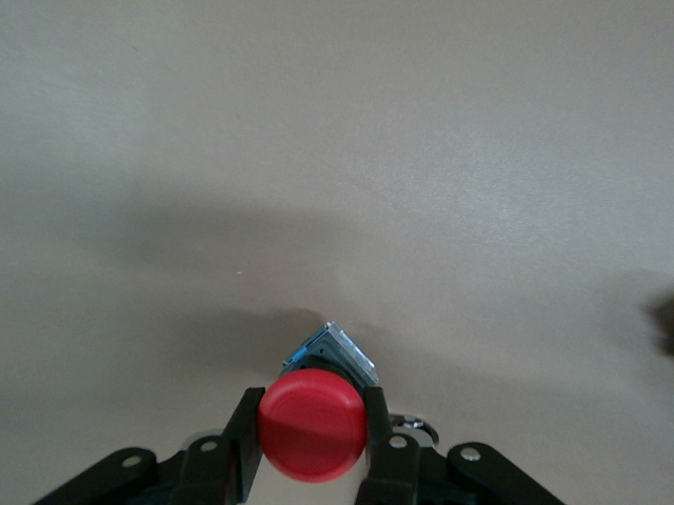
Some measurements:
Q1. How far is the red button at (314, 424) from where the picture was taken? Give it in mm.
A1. ~135 mm.

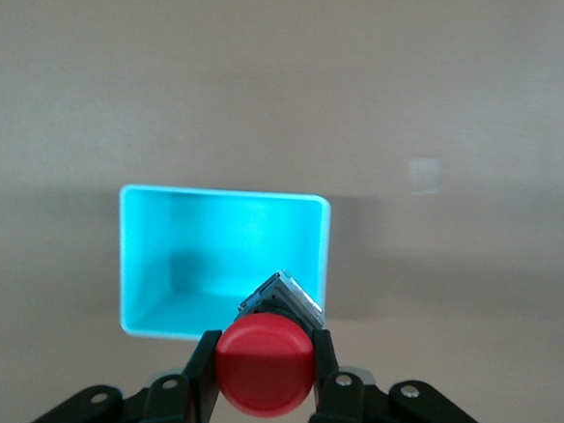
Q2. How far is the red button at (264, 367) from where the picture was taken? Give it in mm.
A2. ~136 mm.

